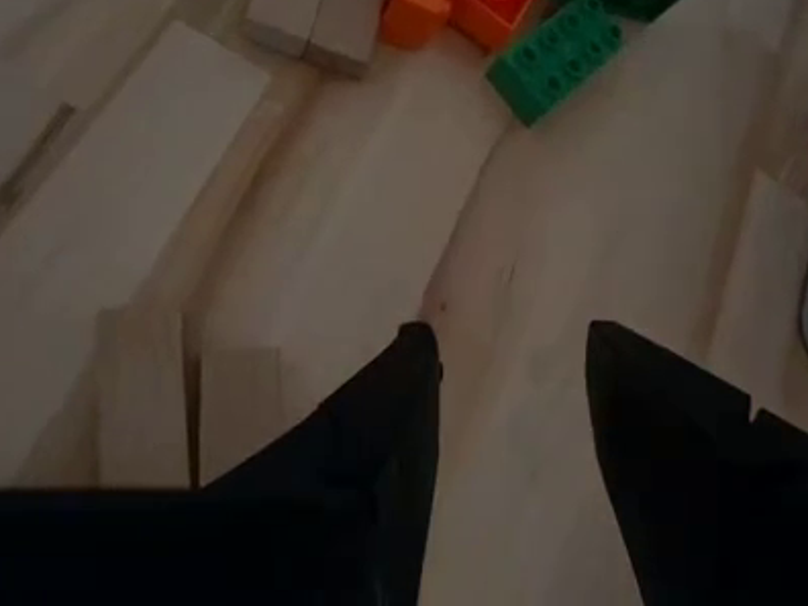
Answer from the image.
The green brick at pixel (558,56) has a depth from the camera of 0.299 metres.
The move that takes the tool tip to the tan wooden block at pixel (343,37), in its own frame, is 0.057 metres to the left, 0.044 metres up and 0.180 metres forward.
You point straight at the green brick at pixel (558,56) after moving 0.033 metres to the right and 0.034 metres up.
